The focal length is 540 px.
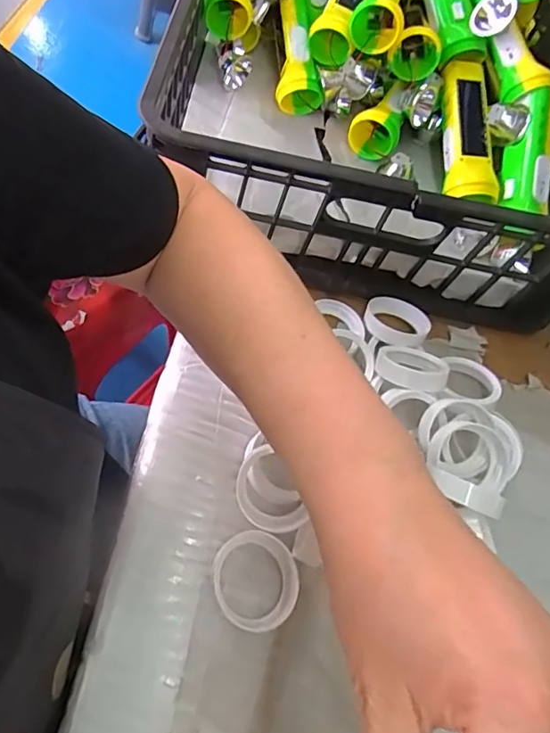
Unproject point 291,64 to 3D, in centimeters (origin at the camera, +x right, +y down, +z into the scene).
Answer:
(1.8, -31.0, 52.0)

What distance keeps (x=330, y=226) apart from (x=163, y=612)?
286 mm

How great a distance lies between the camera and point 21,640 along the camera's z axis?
229 mm

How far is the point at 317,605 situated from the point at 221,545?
0.07m

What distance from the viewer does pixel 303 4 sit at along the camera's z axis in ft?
1.70

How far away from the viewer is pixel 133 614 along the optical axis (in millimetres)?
340

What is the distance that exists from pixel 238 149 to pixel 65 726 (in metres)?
0.35

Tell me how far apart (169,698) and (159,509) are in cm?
9.9

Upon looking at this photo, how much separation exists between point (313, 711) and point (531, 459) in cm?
23.5

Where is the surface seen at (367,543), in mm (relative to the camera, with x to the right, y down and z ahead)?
(31, 60, 206)

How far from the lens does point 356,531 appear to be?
0.21 metres

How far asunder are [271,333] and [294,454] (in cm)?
5.7

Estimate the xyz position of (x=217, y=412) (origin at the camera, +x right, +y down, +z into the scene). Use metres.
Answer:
(-0.044, 0.032, 0.406)

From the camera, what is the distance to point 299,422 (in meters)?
0.24

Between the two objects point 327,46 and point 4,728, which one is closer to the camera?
point 4,728

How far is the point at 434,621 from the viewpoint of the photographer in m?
0.19

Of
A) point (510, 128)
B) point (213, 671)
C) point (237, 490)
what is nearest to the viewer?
point (213, 671)

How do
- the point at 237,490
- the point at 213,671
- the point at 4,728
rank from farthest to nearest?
the point at 237,490, the point at 213,671, the point at 4,728

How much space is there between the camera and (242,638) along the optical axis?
1.157 feet

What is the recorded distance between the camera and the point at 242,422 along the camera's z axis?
1.333 ft

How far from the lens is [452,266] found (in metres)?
0.45

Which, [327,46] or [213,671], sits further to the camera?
[327,46]
